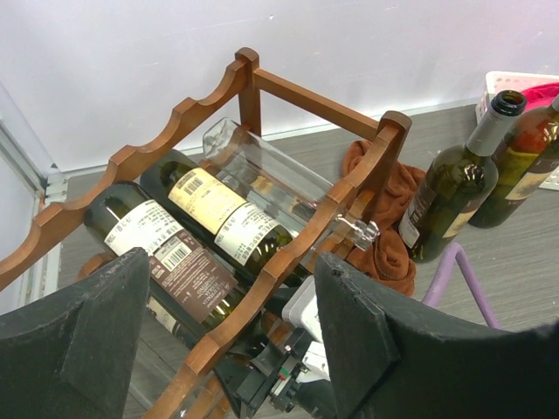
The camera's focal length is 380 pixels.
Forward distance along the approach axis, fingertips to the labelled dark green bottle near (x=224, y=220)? Approximately 185 mm
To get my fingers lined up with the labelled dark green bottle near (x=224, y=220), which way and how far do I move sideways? Left 11 mm
